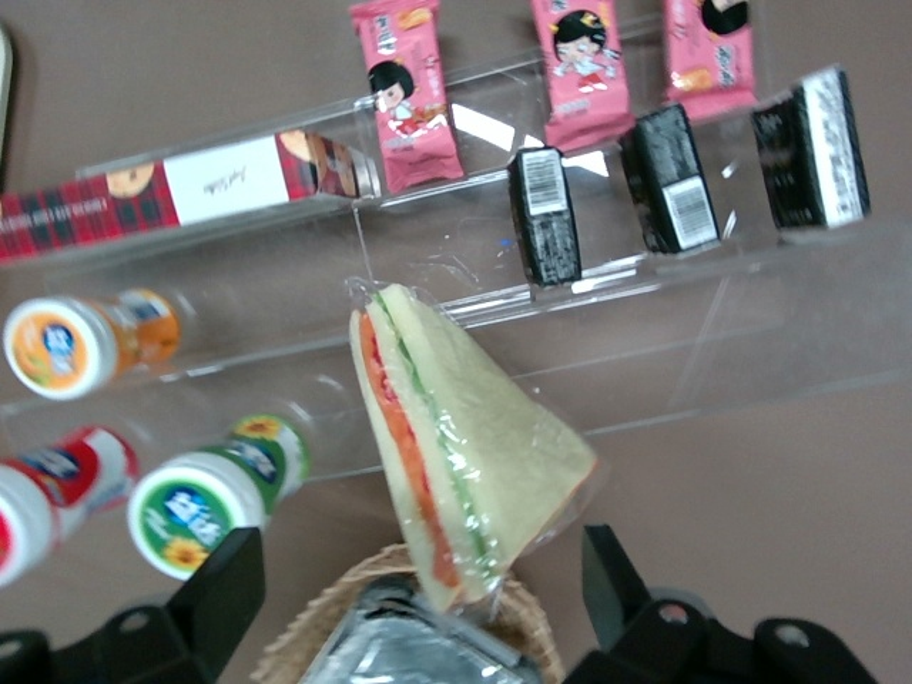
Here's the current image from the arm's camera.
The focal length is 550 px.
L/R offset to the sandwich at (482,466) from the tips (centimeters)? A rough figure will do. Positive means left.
-2

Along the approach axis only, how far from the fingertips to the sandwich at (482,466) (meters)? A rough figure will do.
0.07

